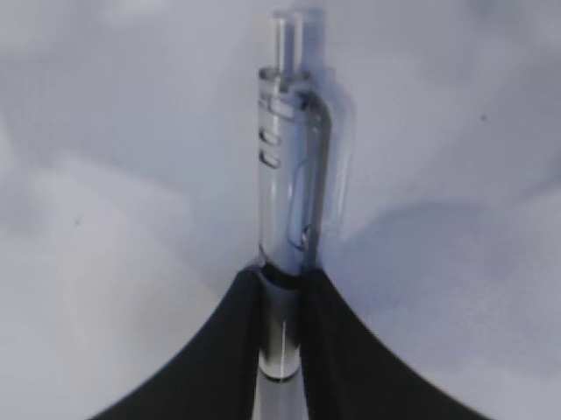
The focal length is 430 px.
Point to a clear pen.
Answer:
(294, 201)

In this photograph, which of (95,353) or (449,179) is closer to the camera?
(449,179)

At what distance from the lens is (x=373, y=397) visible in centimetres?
6.4

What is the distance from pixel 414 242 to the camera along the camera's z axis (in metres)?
0.108

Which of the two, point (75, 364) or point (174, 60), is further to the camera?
point (75, 364)

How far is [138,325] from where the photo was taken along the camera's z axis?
13.0cm

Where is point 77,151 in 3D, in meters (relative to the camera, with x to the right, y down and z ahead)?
(-0.049, -0.010, 0.104)

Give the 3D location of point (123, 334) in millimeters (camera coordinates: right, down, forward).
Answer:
(-49, 43, 132)

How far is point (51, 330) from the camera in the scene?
0.134m

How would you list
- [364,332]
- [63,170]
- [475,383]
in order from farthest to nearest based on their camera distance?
1. [475,383]
2. [63,170]
3. [364,332]

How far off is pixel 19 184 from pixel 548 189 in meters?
0.127

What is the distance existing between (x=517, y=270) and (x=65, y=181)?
0.380 feet

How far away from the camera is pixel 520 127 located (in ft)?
0.304

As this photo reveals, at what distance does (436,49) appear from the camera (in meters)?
0.087

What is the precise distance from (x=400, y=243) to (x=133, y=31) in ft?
0.257

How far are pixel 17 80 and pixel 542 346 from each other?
0.150 m

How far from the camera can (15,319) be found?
0.133 metres

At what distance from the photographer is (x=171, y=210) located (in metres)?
0.110
